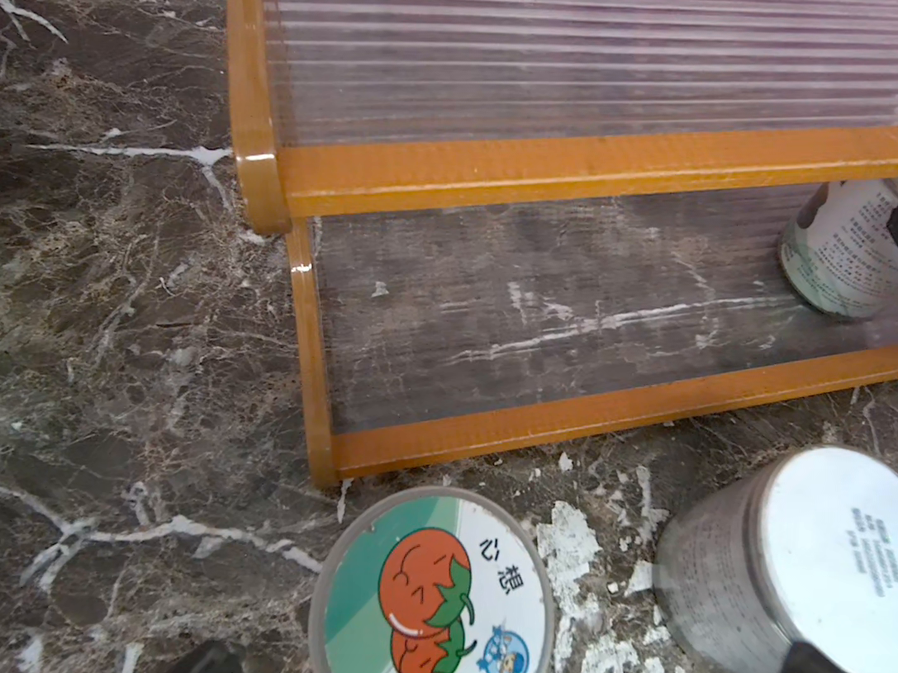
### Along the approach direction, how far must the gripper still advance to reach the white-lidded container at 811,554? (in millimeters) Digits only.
91

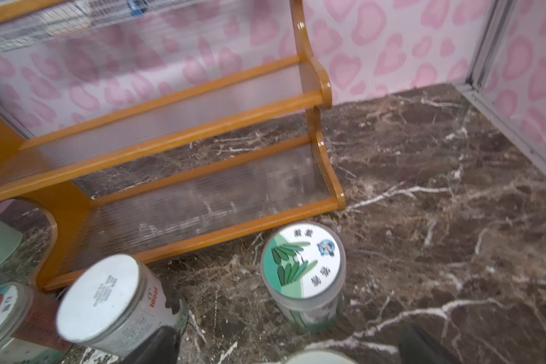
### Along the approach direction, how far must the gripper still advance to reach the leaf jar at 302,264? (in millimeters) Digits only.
117

